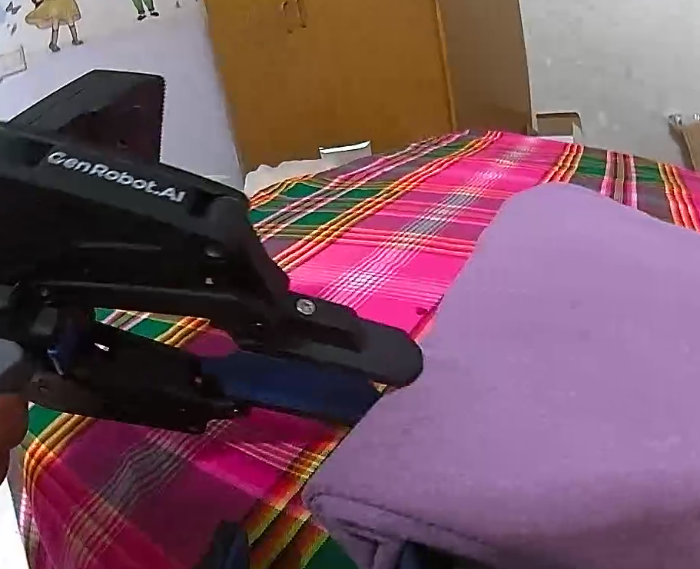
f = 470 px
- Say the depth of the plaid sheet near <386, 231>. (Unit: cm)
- Somewhere near 36.4 cm.
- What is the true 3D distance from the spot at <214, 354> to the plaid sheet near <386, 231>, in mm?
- Roughly 177 mm in a straight line.
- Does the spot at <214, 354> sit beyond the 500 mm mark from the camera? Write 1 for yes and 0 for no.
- 0
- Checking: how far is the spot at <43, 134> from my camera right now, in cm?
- Looks like 9.0 cm.
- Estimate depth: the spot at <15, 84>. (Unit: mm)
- 978 mm.
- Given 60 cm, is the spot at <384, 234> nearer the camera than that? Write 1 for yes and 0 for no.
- 1
